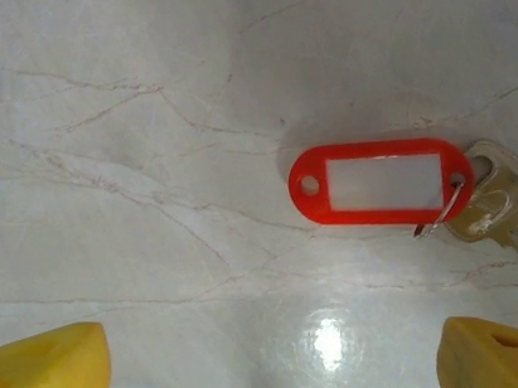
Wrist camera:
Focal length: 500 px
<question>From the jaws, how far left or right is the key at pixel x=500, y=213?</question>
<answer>right 6cm</answer>
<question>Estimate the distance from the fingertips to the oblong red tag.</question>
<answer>6cm</answer>
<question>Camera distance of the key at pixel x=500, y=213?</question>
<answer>13cm</answer>
